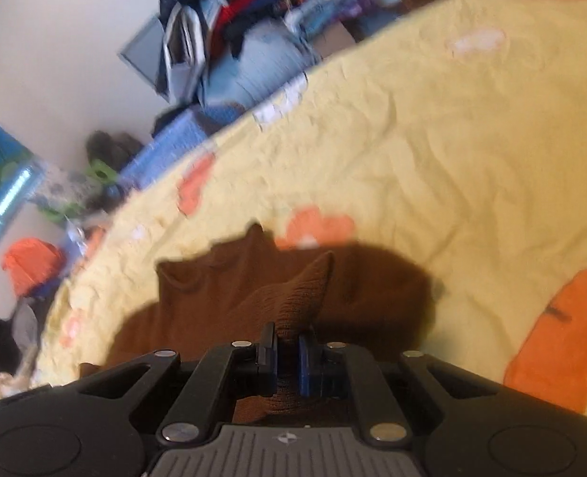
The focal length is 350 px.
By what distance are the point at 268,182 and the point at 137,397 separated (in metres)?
0.33

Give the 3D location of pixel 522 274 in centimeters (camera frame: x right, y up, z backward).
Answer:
(11.7, -1.8, -15.4)

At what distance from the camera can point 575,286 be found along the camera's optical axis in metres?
0.13

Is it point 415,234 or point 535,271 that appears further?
point 415,234

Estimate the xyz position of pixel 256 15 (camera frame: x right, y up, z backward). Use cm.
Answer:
(-17.8, 109.8, -148.6)

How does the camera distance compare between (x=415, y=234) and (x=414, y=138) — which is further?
(x=414, y=138)

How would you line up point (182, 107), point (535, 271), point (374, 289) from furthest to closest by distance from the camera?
point (182, 107)
point (374, 289)
point (535, 271)

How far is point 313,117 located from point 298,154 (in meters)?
0.06

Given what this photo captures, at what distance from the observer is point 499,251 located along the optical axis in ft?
0.56

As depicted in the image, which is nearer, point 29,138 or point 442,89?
point 442,89

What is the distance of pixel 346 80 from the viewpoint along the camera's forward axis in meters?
0.40

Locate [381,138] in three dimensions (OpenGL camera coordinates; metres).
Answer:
(0.077, 0.087, -0.293)

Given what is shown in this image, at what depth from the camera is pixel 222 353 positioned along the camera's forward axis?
0.09 metres

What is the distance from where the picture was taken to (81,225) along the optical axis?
87.0 cm

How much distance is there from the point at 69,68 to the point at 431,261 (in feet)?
9.18

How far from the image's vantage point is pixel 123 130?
2.46 meters

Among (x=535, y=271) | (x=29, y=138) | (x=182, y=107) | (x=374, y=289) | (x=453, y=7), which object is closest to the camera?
(x=535, y=271)

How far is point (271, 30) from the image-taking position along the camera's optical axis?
59.70 inches

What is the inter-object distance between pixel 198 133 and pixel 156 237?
0.43 m

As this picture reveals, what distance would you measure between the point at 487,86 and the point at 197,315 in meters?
0.33

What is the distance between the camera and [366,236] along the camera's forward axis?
243mm

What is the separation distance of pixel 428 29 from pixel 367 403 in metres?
0.42

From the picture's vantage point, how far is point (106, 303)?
0.53m
